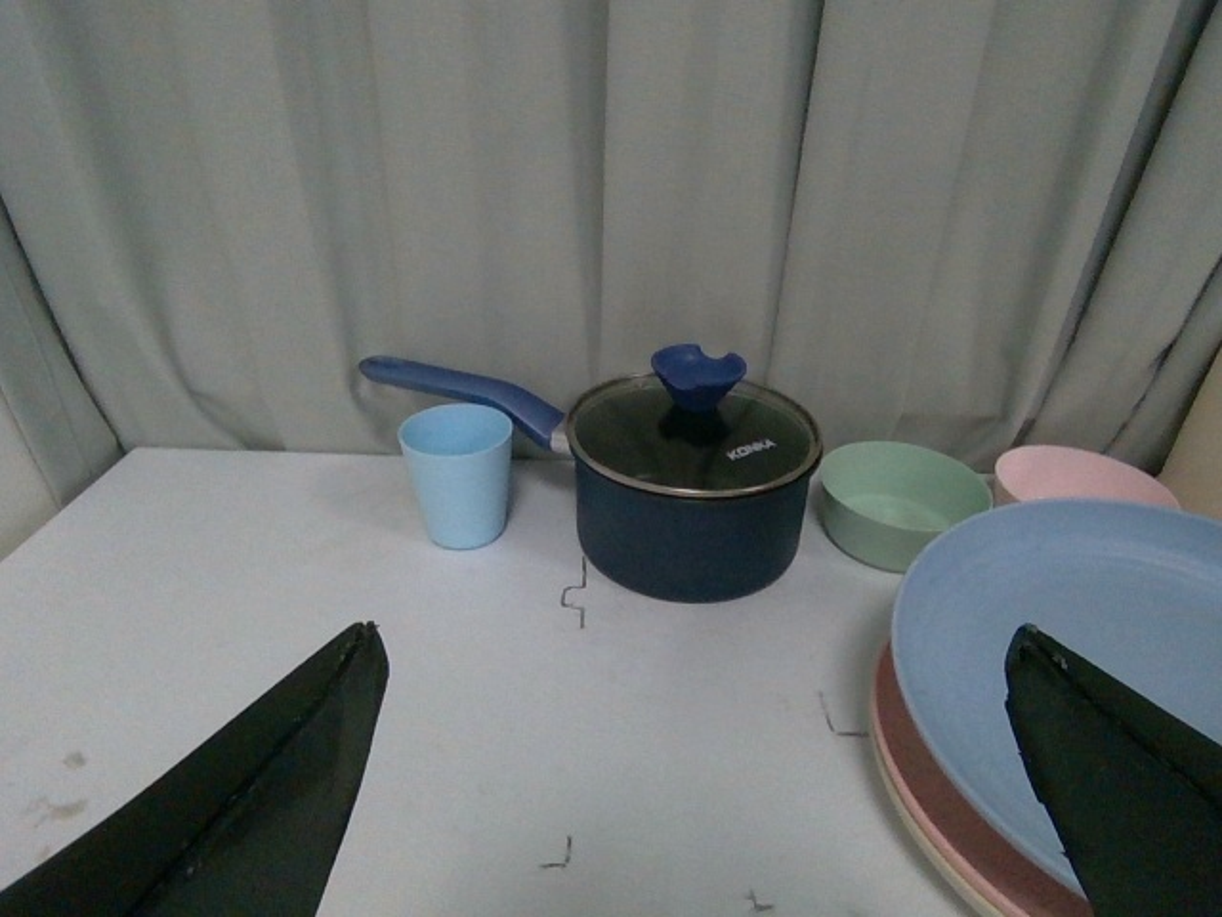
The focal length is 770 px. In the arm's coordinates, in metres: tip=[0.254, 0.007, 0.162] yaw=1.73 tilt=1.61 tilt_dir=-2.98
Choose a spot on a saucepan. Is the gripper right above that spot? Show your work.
Saucepan: at (732, 514)
Spot straight below the gripper: below the image
Offset right in the image ≈ 0.071 m
Offset up in the image ≈ 0.313 m
Image right, in the arm's axes = (cos(yaw), sin(yaw)) = (cos(1.73), sin(1.73)) = (-0.159, 0.987)
Image up, in the arm's axes = (-sin(yaw), cos(yaw)) = (-0.987, -0.159)
Move = offset right × image right + offset up × image up = 0.071 × (-0.159, 0.987) + 0.313 × (-0.987, -0.159) = (-0.320, 0.020) m
Goal = tip + move = (0.254, 0.007) + (-0.320, 0.020) = (-0.066, 0.027) m
Length of the move = √((-0.320)² + 0.020²) = 0.321 m
Lined up (within 0.02 m)? 0.321 ≥ 0.02, so no
